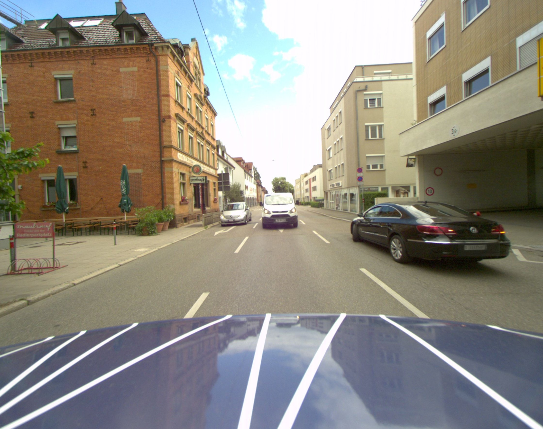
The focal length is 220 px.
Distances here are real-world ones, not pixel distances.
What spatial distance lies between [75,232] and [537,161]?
28.1 metres

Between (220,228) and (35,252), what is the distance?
8.58 metres

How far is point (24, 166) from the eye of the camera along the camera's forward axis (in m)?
4.03

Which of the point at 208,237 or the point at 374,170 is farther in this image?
the point at 374,170

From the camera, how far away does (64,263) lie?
6792 mm

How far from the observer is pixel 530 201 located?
14669mm

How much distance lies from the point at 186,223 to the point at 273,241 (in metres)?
8.92

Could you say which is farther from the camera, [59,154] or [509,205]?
[509,205]

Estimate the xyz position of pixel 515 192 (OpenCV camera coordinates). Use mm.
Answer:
(15939, -1469, 14655)

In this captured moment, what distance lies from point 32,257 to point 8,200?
530 centimetres

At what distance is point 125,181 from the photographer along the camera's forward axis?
1178 cm

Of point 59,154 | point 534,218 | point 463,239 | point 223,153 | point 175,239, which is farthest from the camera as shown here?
point 223,153

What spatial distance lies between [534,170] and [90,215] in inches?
1133

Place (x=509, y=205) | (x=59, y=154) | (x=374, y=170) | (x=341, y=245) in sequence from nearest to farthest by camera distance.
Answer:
(x=341, y=245) < (x=59, y=154) < (x=509, y=205) < (x=374, y=170)

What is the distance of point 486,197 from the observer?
14710mm

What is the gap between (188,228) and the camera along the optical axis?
1451 cm

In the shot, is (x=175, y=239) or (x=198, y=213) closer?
(x=175, y=239)

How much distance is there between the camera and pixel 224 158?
3608 cm

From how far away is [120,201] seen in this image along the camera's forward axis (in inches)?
547

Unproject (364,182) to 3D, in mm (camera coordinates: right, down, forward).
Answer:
(8207, -2885, 19550)

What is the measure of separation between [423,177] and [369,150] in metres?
5.85

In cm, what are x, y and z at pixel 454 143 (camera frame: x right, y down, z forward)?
(899, -350, 1088)

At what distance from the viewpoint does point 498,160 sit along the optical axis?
14.5 meters
